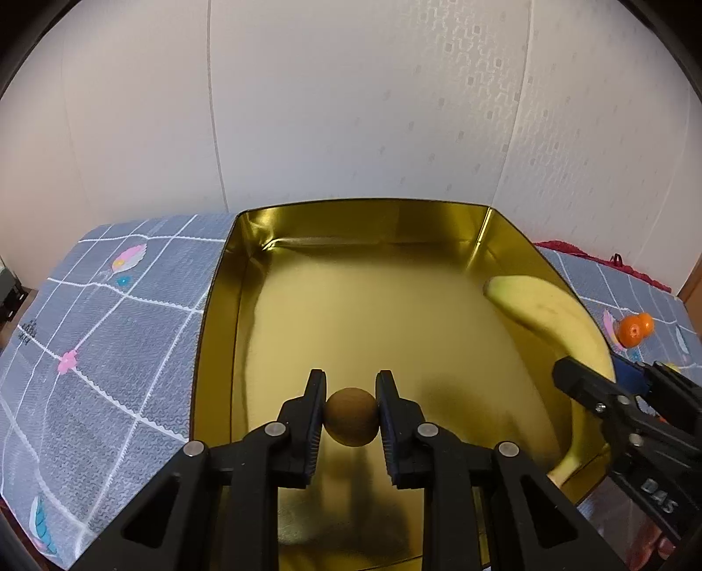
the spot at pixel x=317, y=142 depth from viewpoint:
0.291 metres
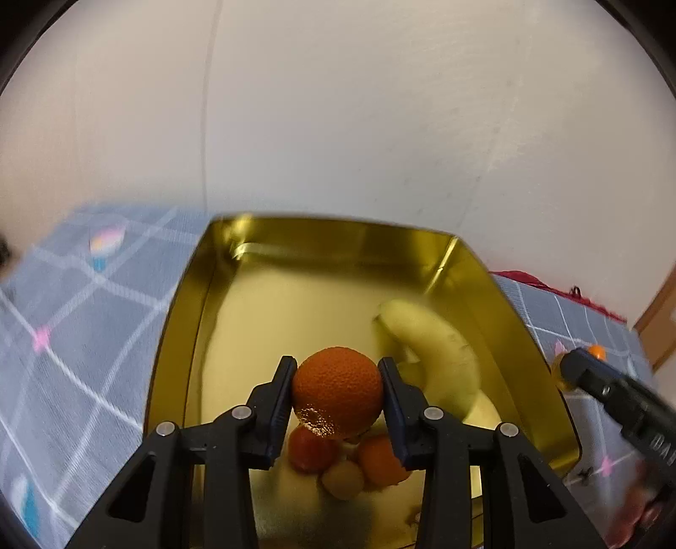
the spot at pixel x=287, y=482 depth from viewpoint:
0.120 metres
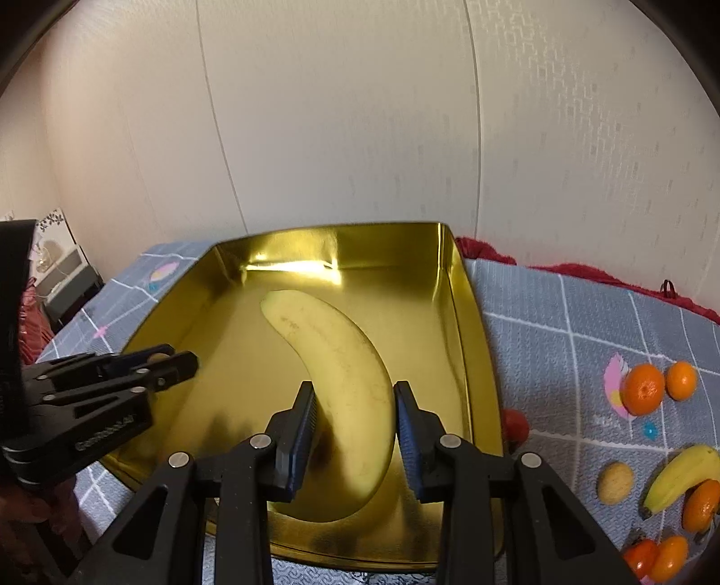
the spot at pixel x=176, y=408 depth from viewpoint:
0.190 metres
